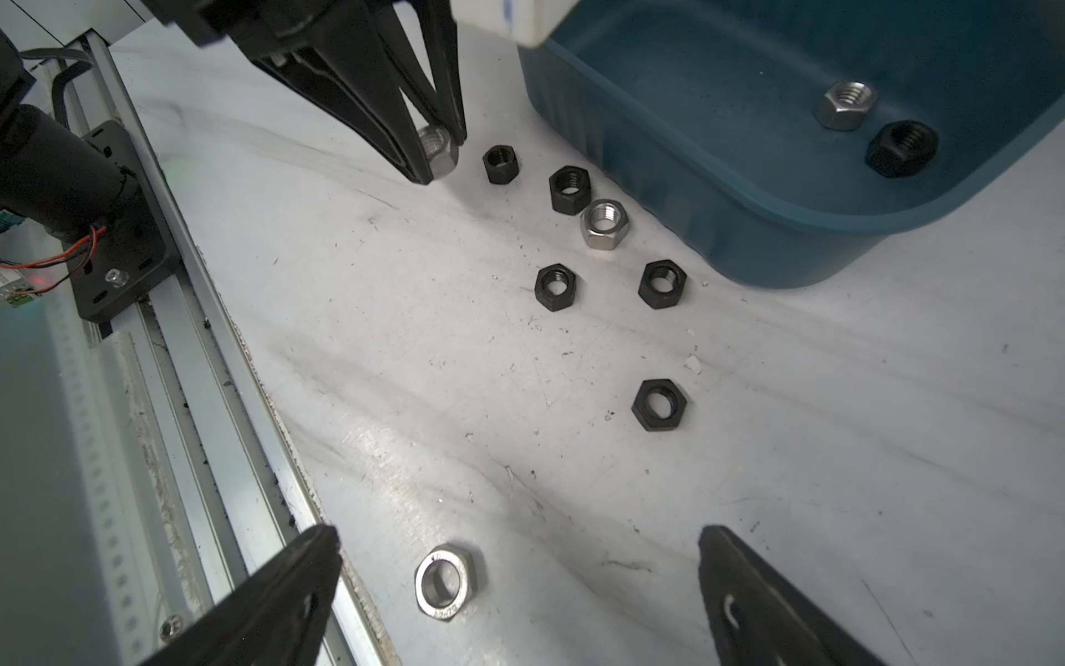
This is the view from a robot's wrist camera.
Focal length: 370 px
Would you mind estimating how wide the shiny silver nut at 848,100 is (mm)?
My estimate is 25 mm.

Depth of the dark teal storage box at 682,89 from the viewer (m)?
The dark teal storage box at 682,89 sits about 0.246 m away.

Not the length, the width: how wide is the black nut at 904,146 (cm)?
I'd say 2.8 cm.

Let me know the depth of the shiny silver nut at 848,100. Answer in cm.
Roughly 21.0 cm.

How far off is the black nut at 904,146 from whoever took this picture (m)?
The depth is 0.194 m.

